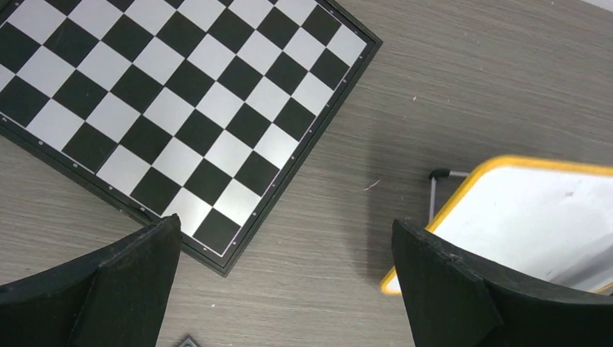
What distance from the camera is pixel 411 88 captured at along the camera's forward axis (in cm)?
45.3

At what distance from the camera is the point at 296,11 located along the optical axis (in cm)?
39.6

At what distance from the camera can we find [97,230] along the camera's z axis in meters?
0.341

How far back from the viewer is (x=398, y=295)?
0.426 metres

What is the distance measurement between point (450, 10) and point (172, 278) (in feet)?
1.600

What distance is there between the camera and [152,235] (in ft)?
0.380

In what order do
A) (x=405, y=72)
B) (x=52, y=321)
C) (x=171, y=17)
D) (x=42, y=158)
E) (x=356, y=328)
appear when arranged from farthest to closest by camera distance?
(x=405, y=72) → (x=356, y=328) → (x=171, y=17) → (x=42, y=158) → (x=52, y=321)

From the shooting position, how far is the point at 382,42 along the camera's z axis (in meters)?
0.425

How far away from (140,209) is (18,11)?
8.37 inches

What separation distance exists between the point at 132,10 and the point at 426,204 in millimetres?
388

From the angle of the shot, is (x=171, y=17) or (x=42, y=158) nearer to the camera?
(x=42, y=158)

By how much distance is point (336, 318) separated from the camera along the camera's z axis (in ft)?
1.322

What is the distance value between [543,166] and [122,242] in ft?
0.929

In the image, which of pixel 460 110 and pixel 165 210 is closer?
pixel 165 210

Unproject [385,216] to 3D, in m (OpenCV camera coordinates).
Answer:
(0.093, 0.051, 0.429)

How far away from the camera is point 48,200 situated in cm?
33.1

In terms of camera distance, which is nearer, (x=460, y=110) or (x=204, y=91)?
(x=204, y=91)

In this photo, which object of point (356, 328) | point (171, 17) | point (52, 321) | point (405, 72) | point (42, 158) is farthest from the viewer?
point (405, 72)

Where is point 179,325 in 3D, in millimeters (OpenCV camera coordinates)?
(-129, 155, 355)

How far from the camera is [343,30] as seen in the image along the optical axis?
0.411m

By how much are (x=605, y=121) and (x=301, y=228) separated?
482 mm

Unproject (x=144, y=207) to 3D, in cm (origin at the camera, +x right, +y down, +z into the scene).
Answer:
(-15.5, 3.3, 33.7)
